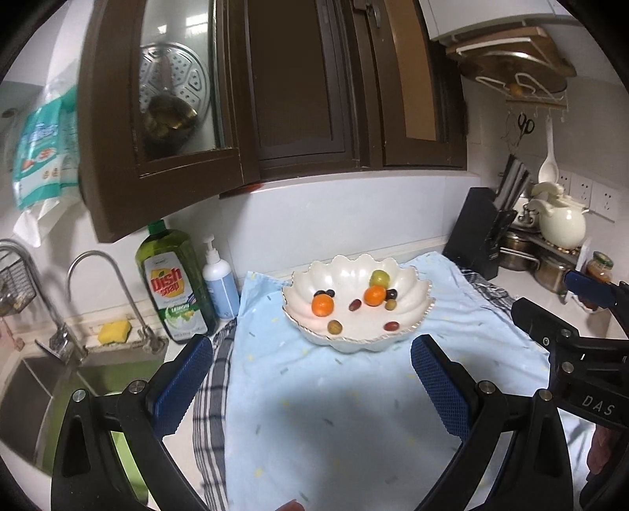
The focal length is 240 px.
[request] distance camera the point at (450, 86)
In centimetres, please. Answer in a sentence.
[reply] The estimated depth of the point at (450, 86) from the camera is 51.6 centimetres.
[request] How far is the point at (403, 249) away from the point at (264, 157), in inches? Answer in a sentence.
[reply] The point at (403, 249) and the point at (264, 157) are 17.5 inches apart.
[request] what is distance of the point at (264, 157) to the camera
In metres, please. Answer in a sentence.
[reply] The z-distance from the camera to the point at (264, 157) is 0.574 metres.
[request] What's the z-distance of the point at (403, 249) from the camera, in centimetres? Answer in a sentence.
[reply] Looking through the camera, the point at (403, 249) is about 62.3 centimetres away.
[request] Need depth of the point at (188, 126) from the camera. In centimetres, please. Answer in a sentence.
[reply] The point at (188, 126) is at a depth of 34.0 centimetres.
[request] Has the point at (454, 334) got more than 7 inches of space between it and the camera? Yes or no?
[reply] Yes
